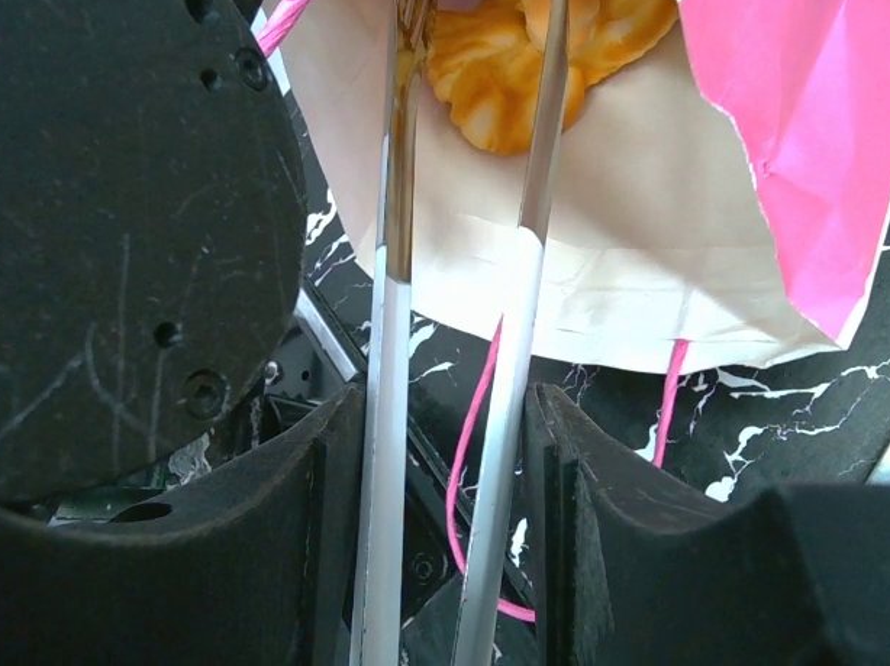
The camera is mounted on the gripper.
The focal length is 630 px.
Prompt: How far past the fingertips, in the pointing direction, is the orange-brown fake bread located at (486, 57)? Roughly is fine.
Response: 7 inches

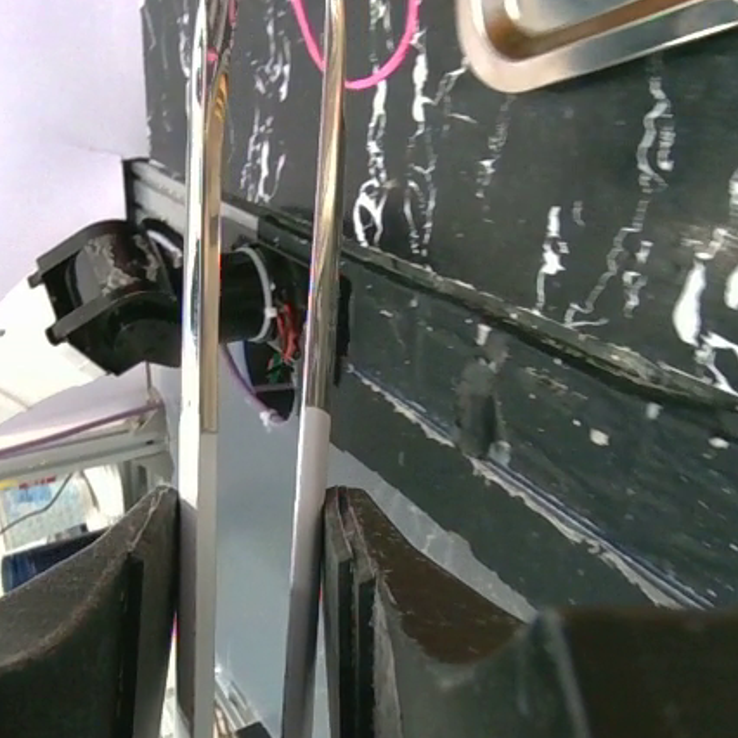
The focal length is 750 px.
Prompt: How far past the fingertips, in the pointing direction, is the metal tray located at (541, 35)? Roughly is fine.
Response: 8 inches

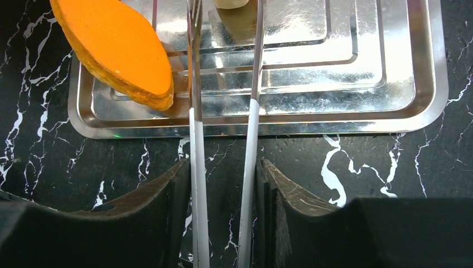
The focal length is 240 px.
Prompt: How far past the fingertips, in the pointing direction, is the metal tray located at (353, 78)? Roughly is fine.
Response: 4 inches

